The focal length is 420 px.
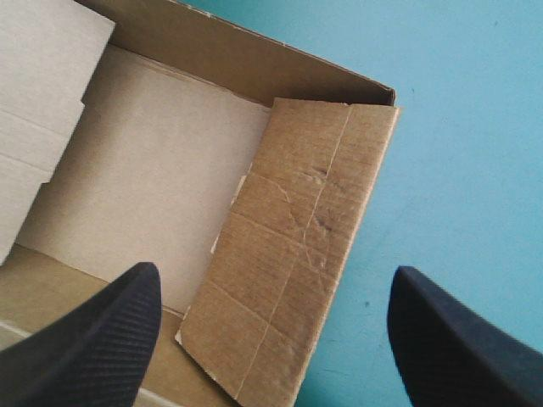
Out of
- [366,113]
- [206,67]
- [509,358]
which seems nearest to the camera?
[509,358]

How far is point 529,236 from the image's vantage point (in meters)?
0.32

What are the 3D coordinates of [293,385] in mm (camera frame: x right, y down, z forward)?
(10, 89, 186)

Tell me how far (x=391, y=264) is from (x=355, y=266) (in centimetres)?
2.8

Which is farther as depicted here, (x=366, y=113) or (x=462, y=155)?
(x=462, y=155)

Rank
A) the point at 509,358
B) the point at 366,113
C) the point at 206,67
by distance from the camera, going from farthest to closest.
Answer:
1. the point at 206,67
2. the point at 366,113
3. the point at 509,358

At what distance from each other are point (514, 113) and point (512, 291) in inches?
5.38

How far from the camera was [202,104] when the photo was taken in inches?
12.90

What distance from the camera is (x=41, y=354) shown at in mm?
73

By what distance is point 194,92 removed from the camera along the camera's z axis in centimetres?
32.9

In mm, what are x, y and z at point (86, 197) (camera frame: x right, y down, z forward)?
(-140, 10, 320)

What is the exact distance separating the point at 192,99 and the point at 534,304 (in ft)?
0.98

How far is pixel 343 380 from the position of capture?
0.31m

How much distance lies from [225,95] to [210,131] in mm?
31

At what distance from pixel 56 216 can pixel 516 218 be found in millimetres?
347

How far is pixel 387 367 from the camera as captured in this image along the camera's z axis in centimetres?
31.0

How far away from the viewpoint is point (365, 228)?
32.3 centimetres

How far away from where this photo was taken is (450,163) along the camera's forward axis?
32.7 cm

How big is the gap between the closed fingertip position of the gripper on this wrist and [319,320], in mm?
77

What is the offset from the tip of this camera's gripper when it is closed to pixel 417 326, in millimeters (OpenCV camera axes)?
(34, 2, -20)

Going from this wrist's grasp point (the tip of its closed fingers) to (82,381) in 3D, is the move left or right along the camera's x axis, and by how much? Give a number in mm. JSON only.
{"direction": "left", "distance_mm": 35}

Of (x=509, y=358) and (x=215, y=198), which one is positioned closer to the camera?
(x=509, y=358)

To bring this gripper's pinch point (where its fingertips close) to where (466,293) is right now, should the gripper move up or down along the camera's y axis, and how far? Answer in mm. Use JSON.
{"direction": "down", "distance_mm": 50}

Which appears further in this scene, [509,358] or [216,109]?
[216,109]

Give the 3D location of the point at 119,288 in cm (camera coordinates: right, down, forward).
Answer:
(-3.6, 2.5, 10.0)

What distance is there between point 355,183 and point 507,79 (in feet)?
0.69

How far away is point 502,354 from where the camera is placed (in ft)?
0.25
